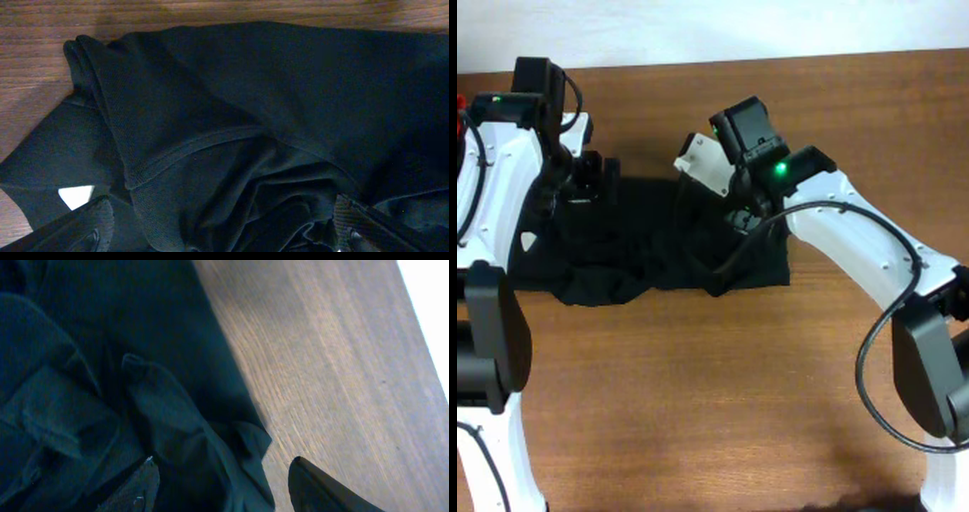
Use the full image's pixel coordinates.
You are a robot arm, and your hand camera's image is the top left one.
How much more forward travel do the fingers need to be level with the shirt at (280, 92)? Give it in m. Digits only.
0.073
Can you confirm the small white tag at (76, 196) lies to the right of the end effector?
no
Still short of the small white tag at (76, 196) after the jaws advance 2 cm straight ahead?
yes
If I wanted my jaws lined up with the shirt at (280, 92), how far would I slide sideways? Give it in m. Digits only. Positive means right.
0.037
